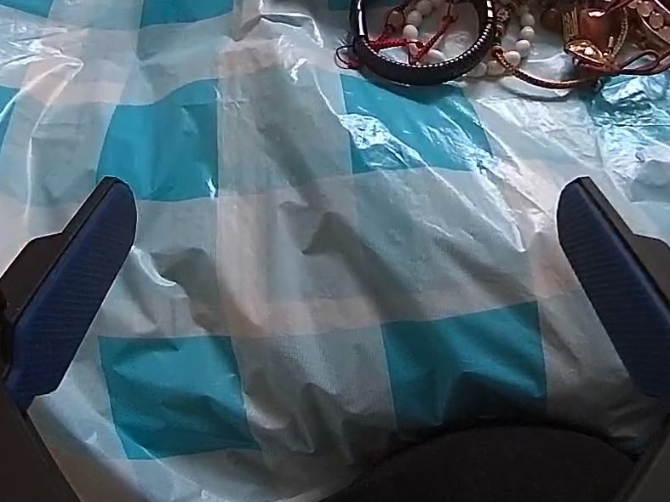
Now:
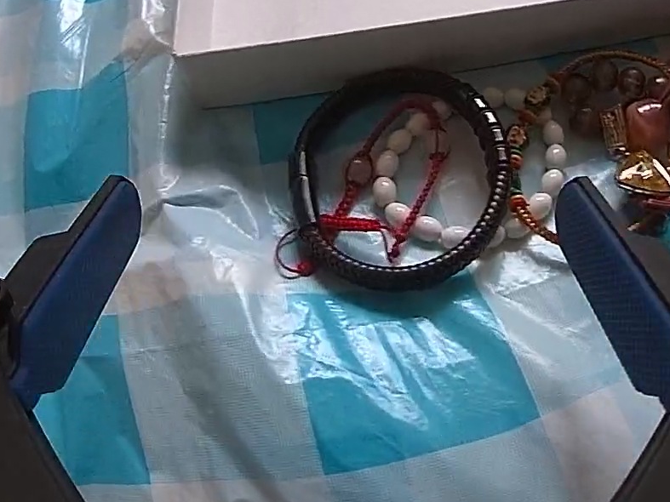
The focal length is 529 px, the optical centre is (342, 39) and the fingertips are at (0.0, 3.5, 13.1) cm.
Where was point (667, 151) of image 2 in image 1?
[605, 43]
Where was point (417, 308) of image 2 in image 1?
[423, 96]
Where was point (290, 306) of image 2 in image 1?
[342, 79]
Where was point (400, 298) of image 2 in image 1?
[413, 88]
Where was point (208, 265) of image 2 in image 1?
[289, 52]
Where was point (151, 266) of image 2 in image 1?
[247, 49]
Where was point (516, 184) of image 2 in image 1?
[497, 40]
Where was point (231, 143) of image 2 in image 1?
out of view
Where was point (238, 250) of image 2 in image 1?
[310, 50]
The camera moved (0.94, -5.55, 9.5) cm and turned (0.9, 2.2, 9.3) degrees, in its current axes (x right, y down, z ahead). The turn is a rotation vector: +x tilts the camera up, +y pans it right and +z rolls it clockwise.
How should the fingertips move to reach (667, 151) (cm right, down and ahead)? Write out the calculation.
Match in image 1: (605, 43)
Lens distortion: too large to triangulate
Depth: about 16.0 cm
Right of the camera: about 11.6 cm
Down from the camera: about 4.0 cm
From the fingertips = (right, down, depth) - fingertips = (11.6, 4.0, 16.0) - (0.0, 3.5, 13.1) = (11.6, 0.5, 2.9) cm
Is that point where the fingertips would close? no
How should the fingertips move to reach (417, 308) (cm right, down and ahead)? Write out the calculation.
Match in image 1: (423, 96)
Lens distortion: too large to triangulate
Depth: about 13.9 cm
Right of the camera: about 2.2 cm
Down from the camera: about 7.9 cm
From the fingertips = (right, down, depth) - fingertips = (2.2, 7.9, 13.9) - (0.0, 3.5, 13.1) = (2.2, 4.4, 0.8) cm
Is that point where the fingertips would close? no
